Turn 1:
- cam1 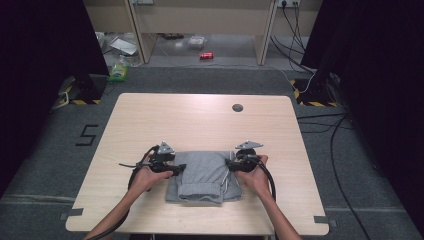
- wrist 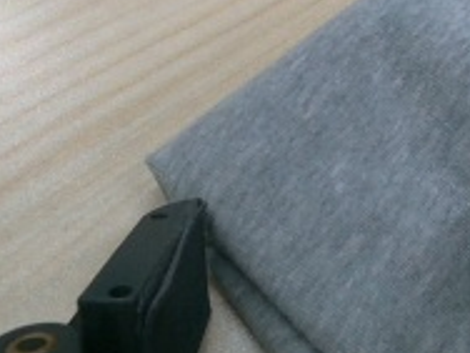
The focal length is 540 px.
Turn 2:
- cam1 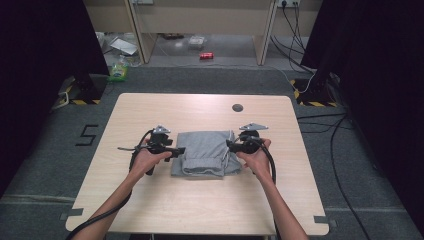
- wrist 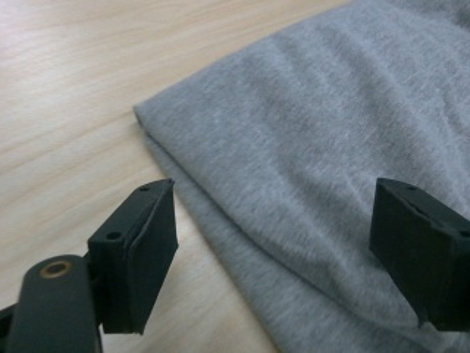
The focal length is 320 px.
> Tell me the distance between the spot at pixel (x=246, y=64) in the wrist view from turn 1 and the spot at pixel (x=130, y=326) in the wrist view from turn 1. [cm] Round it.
9 cm
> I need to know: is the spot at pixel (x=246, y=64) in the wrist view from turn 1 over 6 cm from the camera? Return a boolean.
true
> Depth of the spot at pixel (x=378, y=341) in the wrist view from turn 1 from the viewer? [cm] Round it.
8 cm
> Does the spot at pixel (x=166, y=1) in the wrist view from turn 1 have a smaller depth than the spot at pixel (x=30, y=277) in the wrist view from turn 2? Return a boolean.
false
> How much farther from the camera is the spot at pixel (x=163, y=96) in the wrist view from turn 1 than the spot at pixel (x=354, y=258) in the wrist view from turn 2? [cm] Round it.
3 cm
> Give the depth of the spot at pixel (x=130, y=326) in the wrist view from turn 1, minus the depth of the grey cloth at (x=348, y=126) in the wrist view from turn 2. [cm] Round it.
-9 cm
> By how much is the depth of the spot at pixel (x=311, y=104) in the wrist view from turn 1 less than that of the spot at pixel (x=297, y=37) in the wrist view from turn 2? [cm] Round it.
7 cm
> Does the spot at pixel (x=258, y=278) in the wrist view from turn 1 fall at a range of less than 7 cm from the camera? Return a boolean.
false
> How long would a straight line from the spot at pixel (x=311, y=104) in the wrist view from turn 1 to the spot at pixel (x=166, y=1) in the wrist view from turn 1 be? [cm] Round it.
7 cm
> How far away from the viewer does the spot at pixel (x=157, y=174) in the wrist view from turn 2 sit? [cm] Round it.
14 cm
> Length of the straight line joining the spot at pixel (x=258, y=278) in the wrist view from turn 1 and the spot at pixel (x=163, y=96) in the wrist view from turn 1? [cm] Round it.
6 cm
